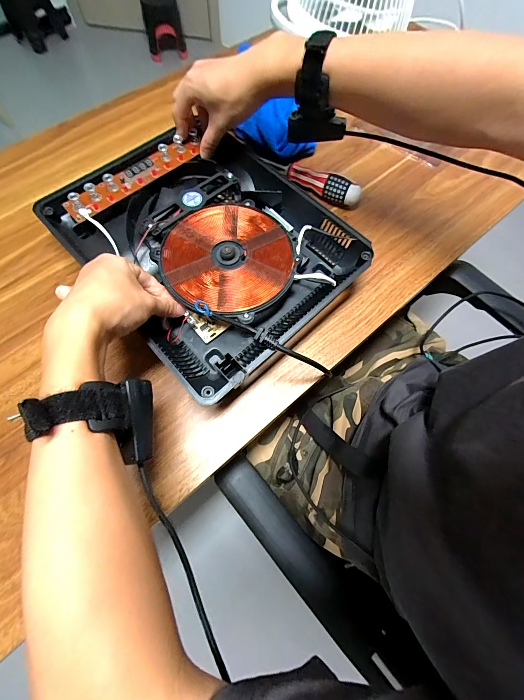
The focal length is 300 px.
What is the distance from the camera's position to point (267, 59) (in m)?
0.330

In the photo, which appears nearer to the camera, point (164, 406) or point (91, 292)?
point (91, 292)

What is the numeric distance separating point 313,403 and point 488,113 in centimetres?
42.6

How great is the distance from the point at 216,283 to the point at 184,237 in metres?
0.074

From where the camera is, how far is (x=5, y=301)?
39.5cm

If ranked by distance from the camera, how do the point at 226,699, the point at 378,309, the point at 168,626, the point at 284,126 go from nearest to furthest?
1. the point at 226,699
2. the point at 168,626
3. the point at 378,309
4. the point at 284,126

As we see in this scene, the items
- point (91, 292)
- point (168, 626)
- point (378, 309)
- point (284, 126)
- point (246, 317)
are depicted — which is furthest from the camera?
point (284, 126)

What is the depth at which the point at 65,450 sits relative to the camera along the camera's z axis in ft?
0.580

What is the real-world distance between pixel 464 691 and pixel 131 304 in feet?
1.064

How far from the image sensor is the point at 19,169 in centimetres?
48.7

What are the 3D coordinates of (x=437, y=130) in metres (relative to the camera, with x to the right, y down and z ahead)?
(0.177, -0.220, 0.308)

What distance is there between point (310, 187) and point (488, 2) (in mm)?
665

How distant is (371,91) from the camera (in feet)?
1.009

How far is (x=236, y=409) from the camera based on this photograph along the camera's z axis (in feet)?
1.149

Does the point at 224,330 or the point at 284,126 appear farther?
the point at 284,126

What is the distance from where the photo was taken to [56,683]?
0.132m

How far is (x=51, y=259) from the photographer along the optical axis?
41.5 centimetres

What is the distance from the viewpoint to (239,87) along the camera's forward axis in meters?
0.345

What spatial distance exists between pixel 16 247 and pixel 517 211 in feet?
2.422

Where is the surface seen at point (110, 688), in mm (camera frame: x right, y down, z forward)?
(-66, 147, 131)

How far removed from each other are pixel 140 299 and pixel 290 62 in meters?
0.295

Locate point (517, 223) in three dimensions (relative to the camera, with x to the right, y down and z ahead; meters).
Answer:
(0.399, -0.198, 0.478)

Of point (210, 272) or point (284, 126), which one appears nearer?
point (210, 272)
